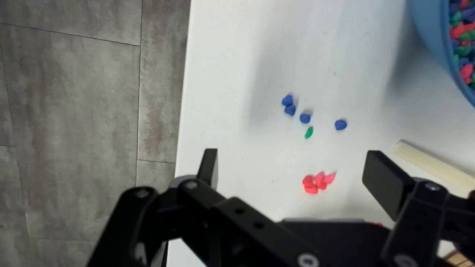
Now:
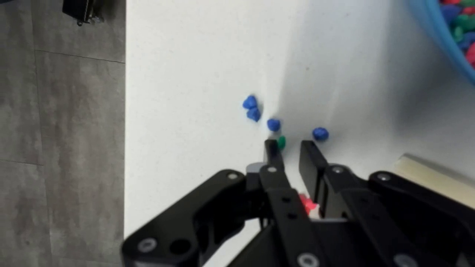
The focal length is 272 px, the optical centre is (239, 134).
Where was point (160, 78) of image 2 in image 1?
[215, 80]
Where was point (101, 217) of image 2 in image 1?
[81, 198]
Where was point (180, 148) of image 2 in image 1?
[227, 137]
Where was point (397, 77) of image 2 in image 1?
[401, 81]
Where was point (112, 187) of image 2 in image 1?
[91, 167]
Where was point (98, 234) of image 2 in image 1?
[78, 215]
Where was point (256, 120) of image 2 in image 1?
[291, 114]
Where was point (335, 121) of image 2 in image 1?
[352, 115]
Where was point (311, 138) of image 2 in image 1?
[333, 128]
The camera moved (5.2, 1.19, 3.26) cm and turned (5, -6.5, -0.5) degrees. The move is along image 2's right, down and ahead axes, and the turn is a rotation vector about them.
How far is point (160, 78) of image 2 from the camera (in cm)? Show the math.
Match in image 1: (215, 80)
Lens distortion: small
With the camera's turn undone = (215, 80) rotated by (-5, 6.5, 0.5) degrees = (246, 104)
Disparity in x = 246 − 160 = 86 px
Pixels from centre = 246 − 239 = 7 px
Depth = (focal length × move right − pixels from centre × move ahead) / disparity = (272 × 5.2 − 7 × 3.26) / 86 = (1414.4 − 22.82) / 86 = 1391.58 / 86 = 16.2 cm
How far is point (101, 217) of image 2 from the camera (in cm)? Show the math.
Match in image 1: (81, 198)
Lens distortion: small
With the camera's turn undone = (81, 198) rotated by (-5, 6.5, 0.5) degrees = (116, 218)
Disparity in x = 116 − 101 = 15 px
Pixels from centre = 116 − 239 = -123 px
Depth = (focal length × move right − pixels from centre × move ahead) / disparity = (272 × 5.2 − (-123) × 3.26) / 15 = (1414.4 − (-400.98)) / 15 = 1815.38 / 15 = 121.0 cm
